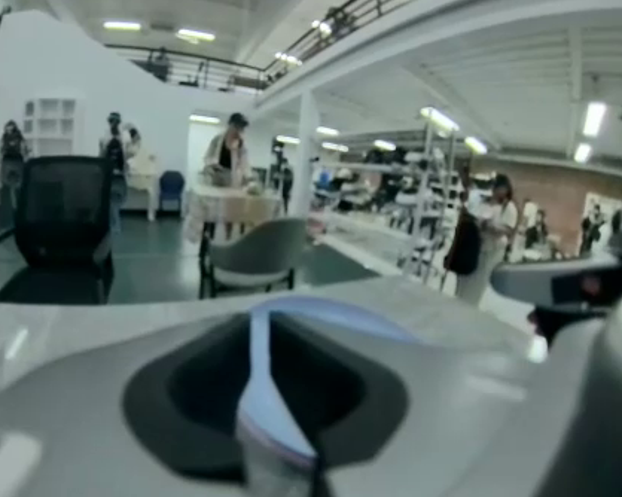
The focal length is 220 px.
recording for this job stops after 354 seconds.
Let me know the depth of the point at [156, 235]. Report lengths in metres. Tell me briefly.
2.46 meters from the camera.
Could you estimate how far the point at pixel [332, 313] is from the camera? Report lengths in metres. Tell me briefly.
0.36 meters from the camera.
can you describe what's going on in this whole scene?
it's a big indoor workspace with white walls, bright ceiling lights and a railed upper level. there are chairs and a cloth-covered table nearby, cluttered shelves on the right and several people standing around. a pale surface and a grey and black device fill the foreground.
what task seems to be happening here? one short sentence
it's not clear, but people seem to be working at tables and shelves in a large workshop.
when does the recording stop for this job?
after 354 seconds
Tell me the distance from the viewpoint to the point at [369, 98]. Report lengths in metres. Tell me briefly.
Depth: 3.69 meters.
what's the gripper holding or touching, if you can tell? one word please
unclear
